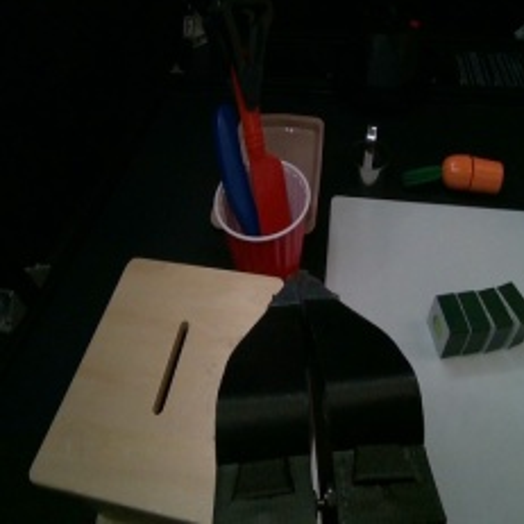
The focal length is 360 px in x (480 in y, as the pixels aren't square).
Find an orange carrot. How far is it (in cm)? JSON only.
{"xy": [466, 171], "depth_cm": 47.7}
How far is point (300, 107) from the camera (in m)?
0.630
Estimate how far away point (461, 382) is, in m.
0.346
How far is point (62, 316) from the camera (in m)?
0.416
